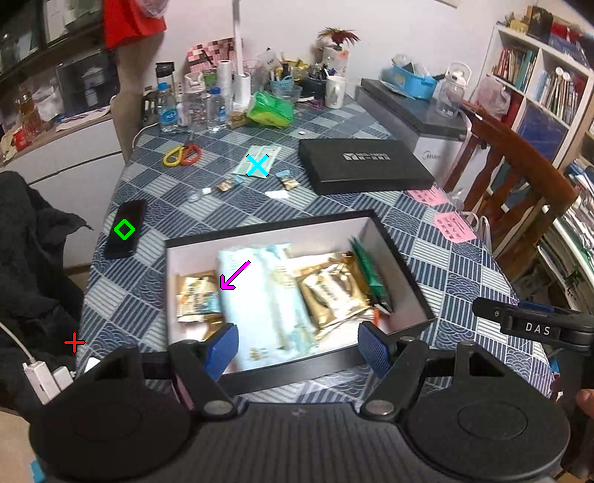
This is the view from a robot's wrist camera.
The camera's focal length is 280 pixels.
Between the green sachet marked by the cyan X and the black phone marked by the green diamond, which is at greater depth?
the green sachet
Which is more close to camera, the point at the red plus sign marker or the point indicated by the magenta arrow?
the point indicated by the magenta arrow
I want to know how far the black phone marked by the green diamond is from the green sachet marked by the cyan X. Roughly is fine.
354 millimetres
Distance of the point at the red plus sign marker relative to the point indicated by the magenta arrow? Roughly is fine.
434 millimetres
